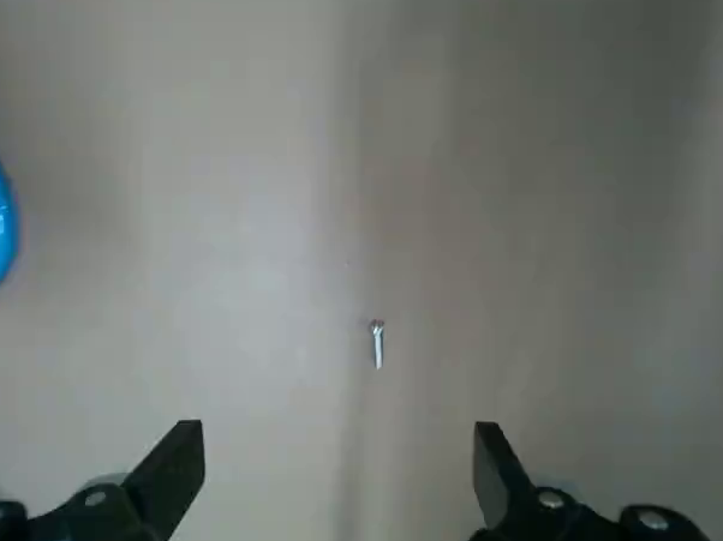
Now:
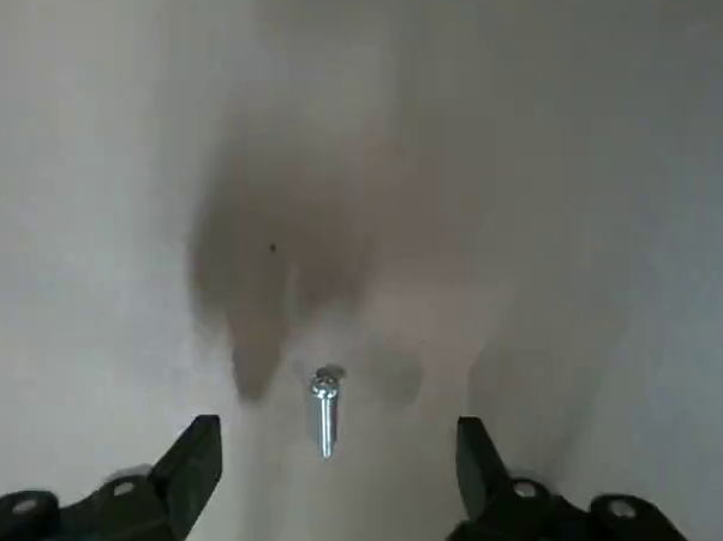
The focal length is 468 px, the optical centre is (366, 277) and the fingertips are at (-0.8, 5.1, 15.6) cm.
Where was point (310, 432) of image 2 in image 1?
[368, 355]
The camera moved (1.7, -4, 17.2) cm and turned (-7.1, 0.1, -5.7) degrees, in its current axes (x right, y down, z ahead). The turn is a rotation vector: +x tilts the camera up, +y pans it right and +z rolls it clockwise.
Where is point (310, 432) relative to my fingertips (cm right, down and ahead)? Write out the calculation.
Same point in image 1: (368, 355)
Lens distortion: small
With the camera's turn undone = (368, 355) rotated by (7.1, -0.1, 5.7) degrees = (362, 296)
Parallax in y = 296 - 432 = -136 px
Pixels from centre = 296 - 277 = 19 px
Depth = (focal length × move down - pixels from centre × move ahead) / parallax = (468 × (-4) - 19 × 17.2) / (-136) = (-1872 - 326.8) / (-136) = -2198.8 / (-136) = 16.2 cm
Right of the camera = (x - centre x) × depth / focal length = (310 - 366) × 16.2 / 468 = -1.9 cm
Down from the camera = (y - centre y) × depth / focal length = (432 - 277) × 16.2 / 468 = 5.4 cm
From the fingertips = (right, down, depth) - fingertips = (-1.9, 5.4, 16.2) - (-0.8, 5.1, 15.6) = (-1.1, 0.3, 0.6) cm
Between the fingers? maybe
